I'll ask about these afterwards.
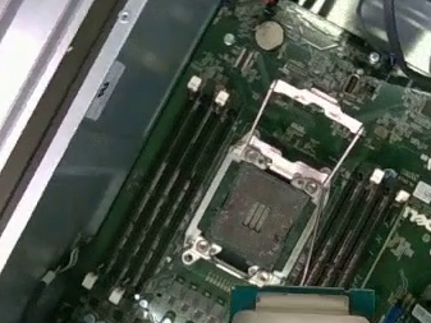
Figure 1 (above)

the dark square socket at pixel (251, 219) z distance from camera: 346 mm
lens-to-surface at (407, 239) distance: 337 mm
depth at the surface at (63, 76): 206 mm
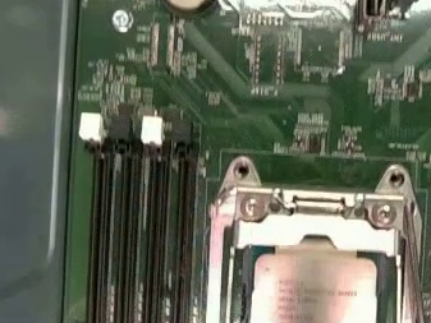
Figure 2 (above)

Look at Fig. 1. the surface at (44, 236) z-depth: 275 mm
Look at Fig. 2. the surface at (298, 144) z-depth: 183 mm
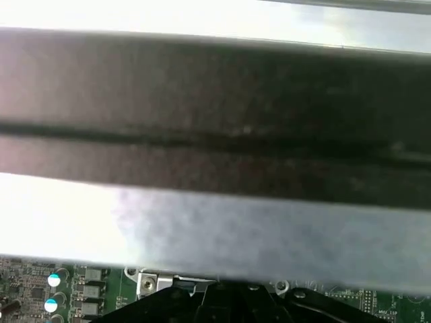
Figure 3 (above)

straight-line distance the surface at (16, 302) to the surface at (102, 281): 56 mm
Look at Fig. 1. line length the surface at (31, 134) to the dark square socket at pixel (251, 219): 177 mm
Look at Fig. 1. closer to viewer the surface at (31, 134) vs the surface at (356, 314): the surface at (356, 314)
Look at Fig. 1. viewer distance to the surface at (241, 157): 344 mm
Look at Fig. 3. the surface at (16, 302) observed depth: 167 mm
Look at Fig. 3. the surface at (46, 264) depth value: 170 mm
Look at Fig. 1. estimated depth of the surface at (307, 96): 295 mm
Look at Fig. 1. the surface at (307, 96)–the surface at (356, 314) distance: 165 mm
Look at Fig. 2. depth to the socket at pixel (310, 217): 177 mm
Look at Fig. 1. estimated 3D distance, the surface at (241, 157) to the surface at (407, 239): 127 mm
